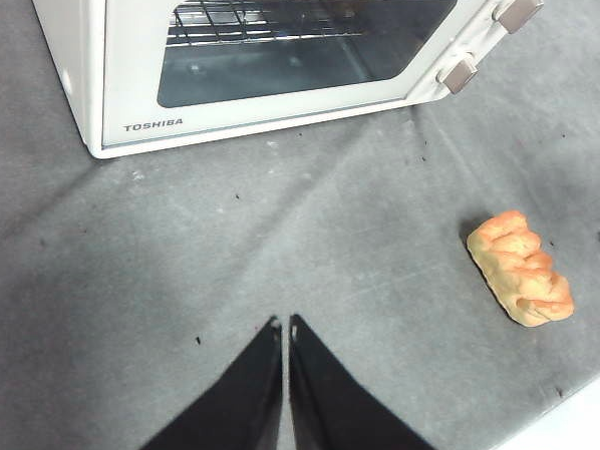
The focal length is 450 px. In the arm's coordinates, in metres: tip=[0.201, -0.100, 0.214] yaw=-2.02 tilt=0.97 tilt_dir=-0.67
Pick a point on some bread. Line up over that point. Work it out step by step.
Bread: at (532, 292)
Where the gripper would land: (193, 423)
Offset right in the image ~ 0.272 m
Offset up in the image ~ 0.111 m
Image right, in the arm's axes = (cos(yaw), sin(yaw)) = (cos(-2.02), sin(-2.02)) = (-0.434, -0.901)
Image up, in the arm's axes = (-sin(yaw), cos(yaw)) = (0.901, -0.434)
Move = offset right * image right + offset up * image up = 0.272 * (-0.434, -0.901) + 0.111 * (0.901, -0.434) = (-0.018, -0.293) m
Goal = tip + move = (0.201, -0.100) + (-0.018, -0.293) = (0.183, -0.393) m
Length of the move = sqrt((-0.018)**2 + (-0.293)**2) = 0.294 m
Already lined up (within 0.02 m)? 0.294 >= 0.02, so no
